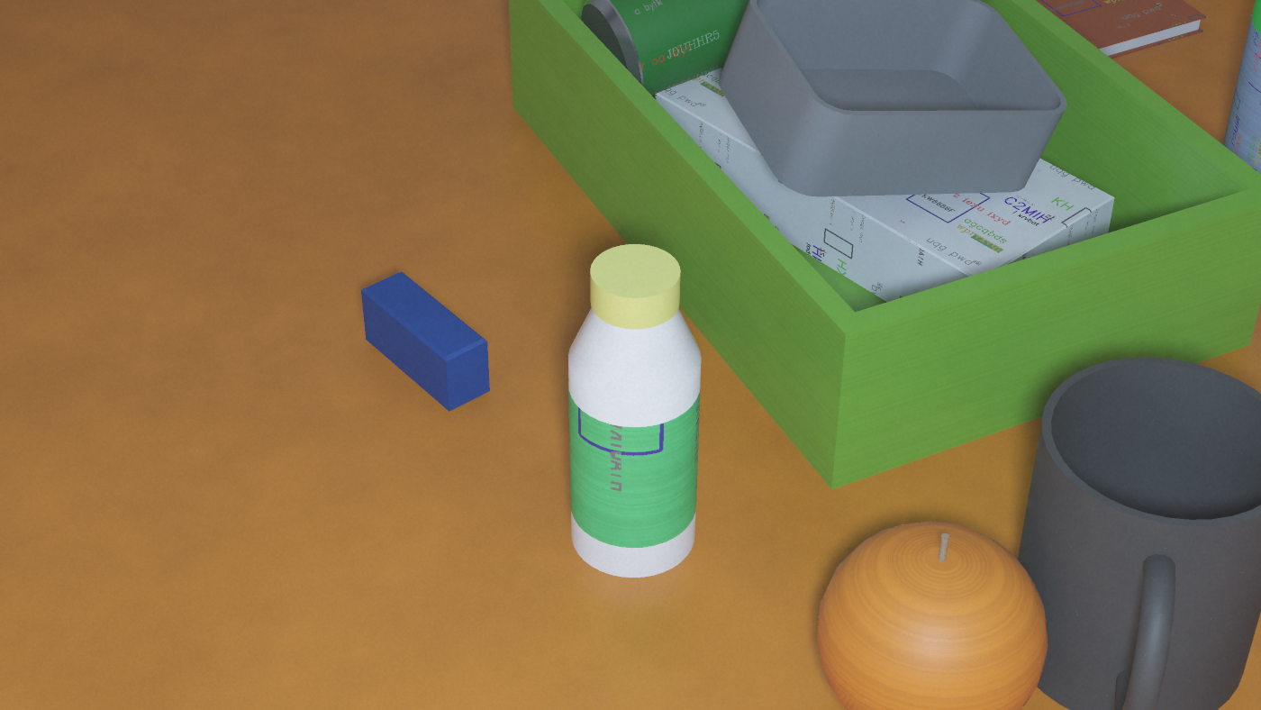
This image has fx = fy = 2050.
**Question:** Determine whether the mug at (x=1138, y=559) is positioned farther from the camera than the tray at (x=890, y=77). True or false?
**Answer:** false

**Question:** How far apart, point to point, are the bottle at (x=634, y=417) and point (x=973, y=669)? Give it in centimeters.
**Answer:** 14.1 centimeters

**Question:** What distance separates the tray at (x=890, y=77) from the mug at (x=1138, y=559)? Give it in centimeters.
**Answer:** 31.5 centimeters

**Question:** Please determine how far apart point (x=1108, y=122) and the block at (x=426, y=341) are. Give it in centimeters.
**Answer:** 30.8 centimeters

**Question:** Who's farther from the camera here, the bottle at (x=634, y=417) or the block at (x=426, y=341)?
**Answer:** the block

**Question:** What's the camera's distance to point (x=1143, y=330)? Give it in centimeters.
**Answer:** 80.8 centimeters

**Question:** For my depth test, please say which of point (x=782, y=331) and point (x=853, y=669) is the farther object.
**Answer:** point (x=782, y=331)

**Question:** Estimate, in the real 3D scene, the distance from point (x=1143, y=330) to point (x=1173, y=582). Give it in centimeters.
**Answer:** 20.1 centimeters

